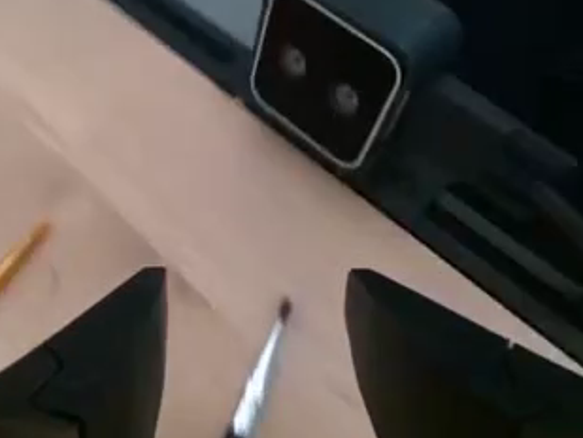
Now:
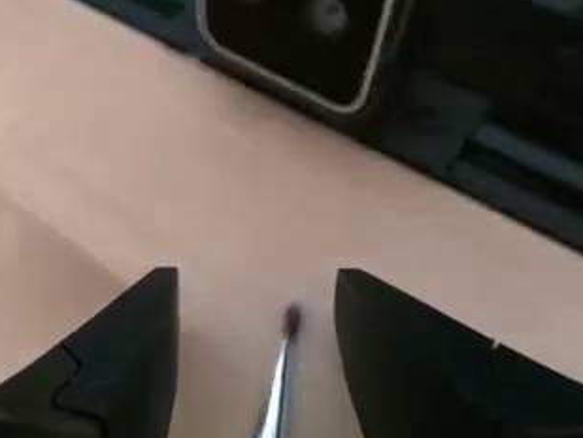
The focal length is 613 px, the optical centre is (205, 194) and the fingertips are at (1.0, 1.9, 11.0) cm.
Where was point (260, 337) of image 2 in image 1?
[258, 315]
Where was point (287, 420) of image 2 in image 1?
[276, 371]
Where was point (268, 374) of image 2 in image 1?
[262, 343]
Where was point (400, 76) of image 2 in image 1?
[389, 151]
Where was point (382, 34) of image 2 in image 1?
[380, 121]
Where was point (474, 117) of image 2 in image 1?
[439, 187]
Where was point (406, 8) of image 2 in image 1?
[399, 108]
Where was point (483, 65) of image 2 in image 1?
[447, 155]
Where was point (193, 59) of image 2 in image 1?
[238, 101]
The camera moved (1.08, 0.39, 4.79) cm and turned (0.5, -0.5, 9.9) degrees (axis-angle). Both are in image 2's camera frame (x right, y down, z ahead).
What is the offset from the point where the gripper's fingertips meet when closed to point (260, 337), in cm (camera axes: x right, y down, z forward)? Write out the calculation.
Match in image 1: (258, 315)
Lens distortion: small
Without the rotation = (258, 315) rotated by (-0.5, 0.5, -9.9) degrees = (284, 309)
Disparity in y = 309 - 337 = -28 px
Pixels from centre = 309 - 194 = 115 px
Depth = (focal length × move down - pixels from centre × move ahead) / disparity = (613 × 0.39 - 115 × 4.79) / (-28) = (239.07 - 550.85) / (-28) = -311.78 / (-28) = 11.1 cm
Right of the camera = (x - centre x) × depth / focal length = (260 - 205) × 11.1 / 613 = 1.0 cm
Down from the camera = (y - centre y) × depth / focal length = (337 - 194) × 11.1 / 613 = 2.6 cm
Offset = (right, down, depth) - fingertips = (1.0, 2.6, 11.1) - (1.0, 1.9, 11.0) = (0.0, 0.7, 0.1) cm
Between the fingers? yes
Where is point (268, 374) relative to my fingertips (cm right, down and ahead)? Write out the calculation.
Match in image 1: (262, 343)
Lens distortion: small
Without the rotation = (262, 343) rotated by (-0.5, 0.5, -9.9) degrees = (293, 336)
Disparity in y = 336 - 374 = -38 px
Pixels from centre = 336 - 194 = 142 px
Depth = (focal length × move down - pixels from centre × move ahead) / disparity = (613 × 0.39 - 142 × 4.79) / (-38) = (239.07 - 680.18) / (-38) = -441.11 / (-38) = 11.6 cm
Right of the camera = (x - centre x) × depth / focal length = (268 - 205) × 11.6 / 613 = 1.2 cm
Down from the camera = (y - centre y) × depth / focal length = (374 - 194) × 11.6 / 613 = 3.4 cm
Offset = (right, down, depth) - fingertips = (1.2, 3.4, 11.6) - (1.0, 1.9, 11.0) = (0.2, 1.5, 0.6) cm
Between the fingers? maybe
